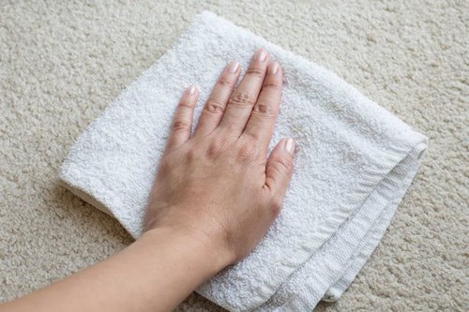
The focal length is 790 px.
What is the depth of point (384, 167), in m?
0.694
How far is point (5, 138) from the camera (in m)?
0.762
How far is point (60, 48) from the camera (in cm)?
78.8
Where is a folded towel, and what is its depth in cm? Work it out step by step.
Pixel: (319, 189)
Endpoints: (102, 113), (392, 215)
Size in pixels = sqrt((392 - 102)**2 + (215 - 113)**2) = 307 px
True size ~ 27.5 cm
Depth = focal length * true size / size in pixels = 790 * 27.5 / 307 = 70.8 cm
